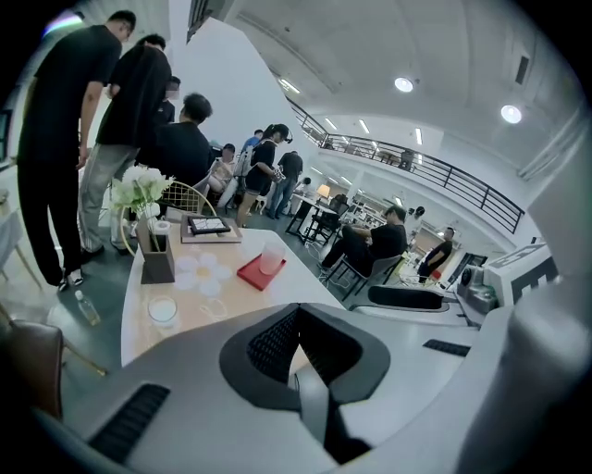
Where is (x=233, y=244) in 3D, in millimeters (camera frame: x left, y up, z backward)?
(257, -37, -533)

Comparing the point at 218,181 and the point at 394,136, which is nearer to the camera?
the point at 218,181

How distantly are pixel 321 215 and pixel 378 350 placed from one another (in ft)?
9.473

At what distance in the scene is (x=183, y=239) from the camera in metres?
0.400

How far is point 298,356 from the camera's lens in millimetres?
260

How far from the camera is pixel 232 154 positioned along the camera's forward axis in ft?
5.883

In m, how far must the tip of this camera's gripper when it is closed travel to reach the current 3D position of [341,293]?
1.761

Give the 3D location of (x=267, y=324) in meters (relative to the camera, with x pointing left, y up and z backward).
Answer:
(0.017, -0.052, -0.072)

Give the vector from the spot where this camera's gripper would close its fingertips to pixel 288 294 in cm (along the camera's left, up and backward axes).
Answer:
(3.7, -13.8, -32.0)

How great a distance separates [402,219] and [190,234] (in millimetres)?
1858

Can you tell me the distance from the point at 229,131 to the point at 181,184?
2.289 m

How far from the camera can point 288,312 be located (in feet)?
0.290

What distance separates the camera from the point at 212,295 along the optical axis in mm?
309

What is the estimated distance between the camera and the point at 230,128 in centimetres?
210.9

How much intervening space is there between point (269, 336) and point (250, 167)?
1714 millimetres

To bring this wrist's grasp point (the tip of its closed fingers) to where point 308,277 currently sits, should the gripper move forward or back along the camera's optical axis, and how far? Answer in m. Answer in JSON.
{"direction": "forward", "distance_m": 0.453}

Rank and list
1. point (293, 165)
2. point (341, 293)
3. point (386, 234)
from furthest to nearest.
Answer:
1. point (293, 165)
2. point (341, 293)
3. point (386, 234)

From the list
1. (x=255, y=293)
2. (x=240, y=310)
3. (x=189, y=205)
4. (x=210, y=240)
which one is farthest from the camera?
(x=189, y=205)

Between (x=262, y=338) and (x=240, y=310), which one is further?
(x=240, y=310)

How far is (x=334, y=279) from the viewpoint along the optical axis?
6.074ft

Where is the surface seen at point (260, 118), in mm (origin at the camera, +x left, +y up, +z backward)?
(780, 2508, -2394)

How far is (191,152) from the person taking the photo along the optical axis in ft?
2.200

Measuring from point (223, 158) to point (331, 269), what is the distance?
7.450 ft

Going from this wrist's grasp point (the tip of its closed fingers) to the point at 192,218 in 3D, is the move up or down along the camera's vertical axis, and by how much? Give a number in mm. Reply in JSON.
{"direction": "up", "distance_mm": 120}

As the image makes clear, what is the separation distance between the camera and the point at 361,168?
4375 mm

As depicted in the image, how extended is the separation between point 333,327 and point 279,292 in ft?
1.269

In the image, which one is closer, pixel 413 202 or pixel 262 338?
pixel 262 338
